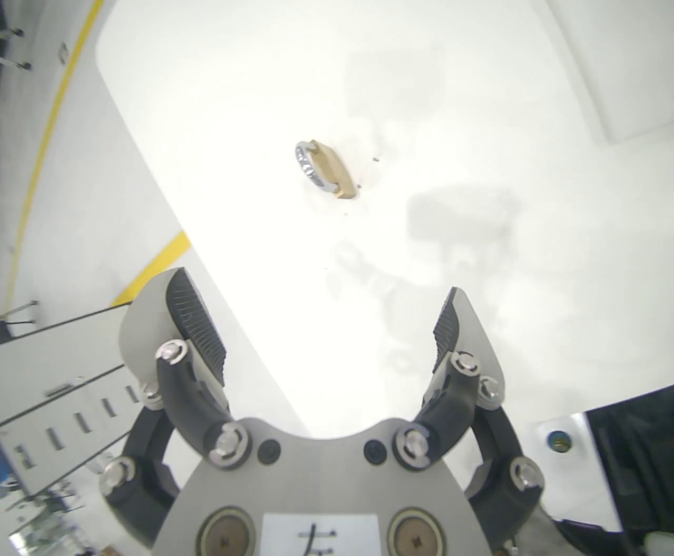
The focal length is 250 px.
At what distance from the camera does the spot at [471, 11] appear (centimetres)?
14.4

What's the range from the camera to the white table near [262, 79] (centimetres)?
21.0

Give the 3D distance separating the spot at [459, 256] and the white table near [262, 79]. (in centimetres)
22.1

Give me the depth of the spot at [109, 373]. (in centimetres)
128.0

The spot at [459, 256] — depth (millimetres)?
190

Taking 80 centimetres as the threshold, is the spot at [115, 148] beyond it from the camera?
yes

